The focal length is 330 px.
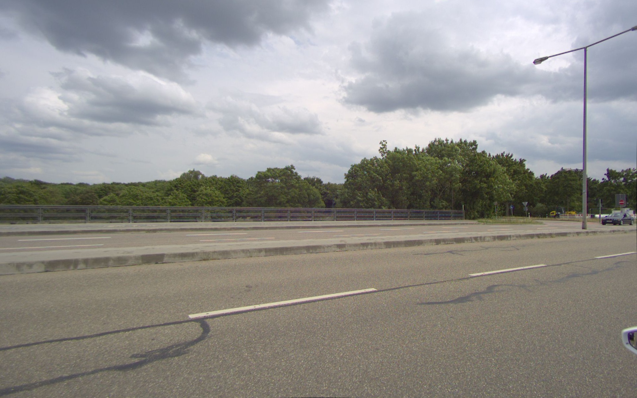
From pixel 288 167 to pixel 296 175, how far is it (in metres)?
2.35

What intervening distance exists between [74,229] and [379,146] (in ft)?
164

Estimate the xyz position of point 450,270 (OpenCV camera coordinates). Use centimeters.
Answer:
(286, 146, 720)

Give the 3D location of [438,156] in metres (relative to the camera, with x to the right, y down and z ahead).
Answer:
(13.17, -4.81, 36.52)

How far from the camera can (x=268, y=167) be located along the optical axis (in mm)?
70884

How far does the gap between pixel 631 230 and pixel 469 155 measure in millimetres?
20529

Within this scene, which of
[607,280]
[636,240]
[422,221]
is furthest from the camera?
[422,221]

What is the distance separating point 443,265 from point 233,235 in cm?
927

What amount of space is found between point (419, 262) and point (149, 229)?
601 inches

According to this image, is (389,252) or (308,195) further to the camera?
(308,195)

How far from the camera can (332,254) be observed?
28.7 ft

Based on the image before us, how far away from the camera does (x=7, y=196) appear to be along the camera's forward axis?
78.2 meters

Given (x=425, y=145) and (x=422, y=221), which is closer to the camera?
(x=422, y=221)

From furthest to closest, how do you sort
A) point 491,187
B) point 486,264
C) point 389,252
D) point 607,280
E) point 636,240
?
point 491,187, point 636,240, point 389,252, point 486,264, point 607,280

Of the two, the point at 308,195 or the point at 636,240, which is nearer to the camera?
the point at 636,240

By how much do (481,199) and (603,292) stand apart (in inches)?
1572

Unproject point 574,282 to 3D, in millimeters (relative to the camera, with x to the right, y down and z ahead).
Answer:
(4888, 1508, 6291)

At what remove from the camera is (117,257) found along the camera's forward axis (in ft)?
22.1

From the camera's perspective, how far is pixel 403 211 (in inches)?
1456

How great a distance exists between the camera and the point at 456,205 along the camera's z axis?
39456mm

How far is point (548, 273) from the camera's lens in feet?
23.6

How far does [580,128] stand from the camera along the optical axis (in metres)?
18.7

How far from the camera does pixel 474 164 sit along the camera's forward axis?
37.4 meters
